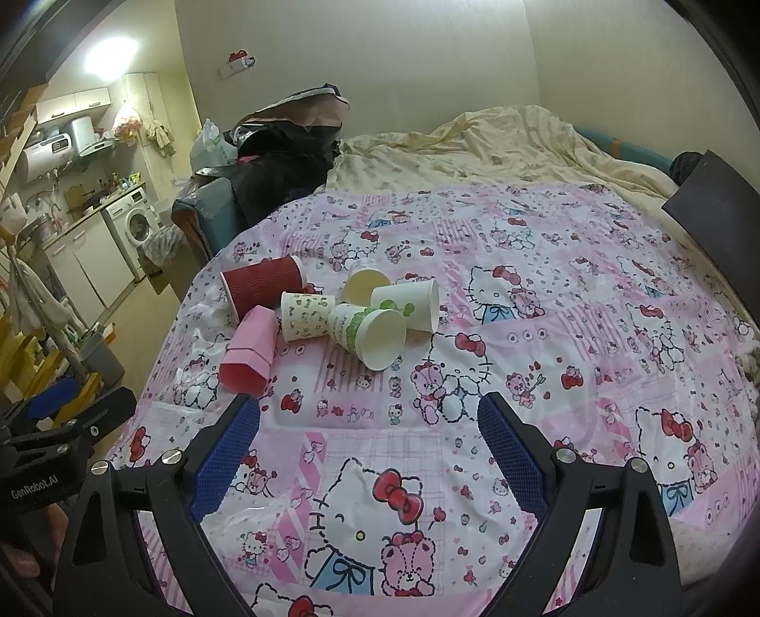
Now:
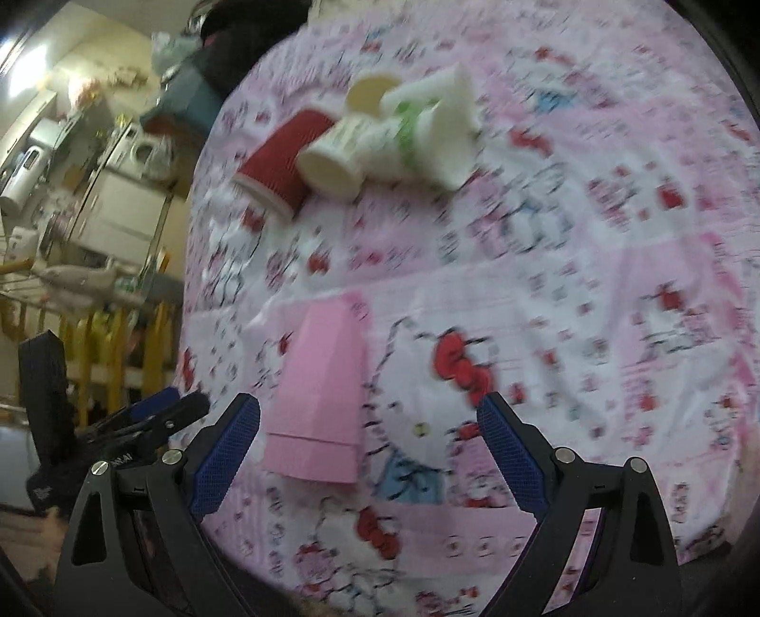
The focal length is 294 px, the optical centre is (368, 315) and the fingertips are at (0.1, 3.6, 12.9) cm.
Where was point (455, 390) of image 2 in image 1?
[390, 510]
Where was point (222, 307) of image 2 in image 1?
[191, 407]
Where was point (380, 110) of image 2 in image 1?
[369, 303]
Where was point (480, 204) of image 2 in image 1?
[425, 387]
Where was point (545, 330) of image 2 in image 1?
[462, 473]
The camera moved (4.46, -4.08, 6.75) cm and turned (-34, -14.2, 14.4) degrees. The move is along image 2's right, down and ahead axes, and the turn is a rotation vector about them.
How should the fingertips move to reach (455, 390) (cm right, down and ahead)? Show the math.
Match in image 1: (390, 510)
Lens distortion: too large to triangulate
Depth by eye ≈ 18.6 cm
Right of the camera ≈ 5.9 cm
Down from the camera ≈ 5.1 cm
Offset = (right, down, depth) - fingertips = (5.9, 5.1, 18.6) - (0.1, 3.6, 12.9) = (5.8, 1.5, 5.7) cm
Between the fingers? no
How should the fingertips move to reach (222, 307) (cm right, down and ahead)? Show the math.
Match in image 1: (191, 407)
Lens distortion: too large to triangulate
Depth by eye ≈ 32.6 cm
Right of the camera ≈ -17.7 cm
Down from the camera ≈ -1.0 cm
Offset = (right, down, depth) - fingertips = (-17.7, -1.0, 32.6) - (0.1, 3.6, 12.9) = (-17.8, -4.6, 19.7) cm
Between the fingers? no
